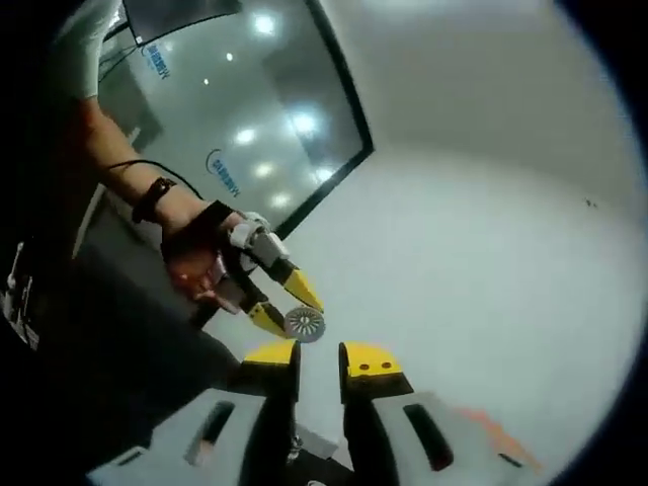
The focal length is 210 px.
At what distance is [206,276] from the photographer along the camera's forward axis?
0.230 meters

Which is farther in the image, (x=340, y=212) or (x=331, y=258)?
(x=340, y=212)

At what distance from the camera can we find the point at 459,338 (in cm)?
51.8

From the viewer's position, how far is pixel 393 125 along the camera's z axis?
4.195ft

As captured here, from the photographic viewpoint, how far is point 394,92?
107.6 centimetres

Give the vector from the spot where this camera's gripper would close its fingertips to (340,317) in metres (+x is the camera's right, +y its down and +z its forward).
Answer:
(0.055, 0.213, 0.601)

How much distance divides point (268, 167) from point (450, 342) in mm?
1052

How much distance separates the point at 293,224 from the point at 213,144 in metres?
0.603

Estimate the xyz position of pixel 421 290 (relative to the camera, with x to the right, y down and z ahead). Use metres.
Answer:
(0.351, 0.169, 0.684)

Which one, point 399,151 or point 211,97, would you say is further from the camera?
point 399,151

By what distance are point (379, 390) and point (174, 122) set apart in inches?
38.08

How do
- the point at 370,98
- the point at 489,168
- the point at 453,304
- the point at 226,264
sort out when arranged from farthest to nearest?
the point at 370,98, the point at 489,168, the point at 453,304, the point at 226,264

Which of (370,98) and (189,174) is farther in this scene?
(370,98)

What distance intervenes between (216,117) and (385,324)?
104.0 centimetres

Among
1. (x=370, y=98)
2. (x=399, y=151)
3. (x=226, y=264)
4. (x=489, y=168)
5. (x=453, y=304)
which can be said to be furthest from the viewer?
(x=399, y=151)

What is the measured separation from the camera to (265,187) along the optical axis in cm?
100.9

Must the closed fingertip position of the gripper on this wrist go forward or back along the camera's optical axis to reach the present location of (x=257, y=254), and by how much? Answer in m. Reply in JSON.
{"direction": "forward", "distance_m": 0.095}

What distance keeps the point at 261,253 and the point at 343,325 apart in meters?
0.572

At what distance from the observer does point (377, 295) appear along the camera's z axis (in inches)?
29.08

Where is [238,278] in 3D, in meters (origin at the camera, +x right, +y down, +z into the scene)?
(-0.099, 0.044, 0.238)

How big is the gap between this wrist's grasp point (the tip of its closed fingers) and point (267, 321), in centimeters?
12.2

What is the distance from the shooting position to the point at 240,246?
8.84 inches

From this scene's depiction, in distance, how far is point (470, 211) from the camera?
0.819m

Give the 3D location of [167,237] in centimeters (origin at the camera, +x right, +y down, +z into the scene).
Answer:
(-17.4, -0.5, 19.6)

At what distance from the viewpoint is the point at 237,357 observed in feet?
2.418

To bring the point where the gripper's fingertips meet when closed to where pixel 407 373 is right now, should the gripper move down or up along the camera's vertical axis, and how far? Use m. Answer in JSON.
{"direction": "down", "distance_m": 0.337}

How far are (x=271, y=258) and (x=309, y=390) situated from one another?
58.6cm
